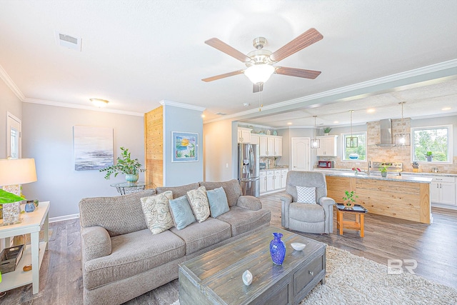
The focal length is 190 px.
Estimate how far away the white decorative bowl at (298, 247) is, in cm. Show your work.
Edges: (290, 244), (305, 246)
True size ~ 15.5 cm
Apparent size = sqrt((305 - 290)**2 + (246 - 244)**2) = 15 px
Depth = focal length * true size / apparent size = 190 * 15.5 / 15 = 196.3 cm
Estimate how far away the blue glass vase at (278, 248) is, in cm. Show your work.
Edges: (277, 232), (277, 265)
True size ~ 29.3 cm
Apparent size = 265 - 232 = 33 px
Depth = focal length * true size / apparent size = 190 * 29.3 / 33 = 168.7 cm
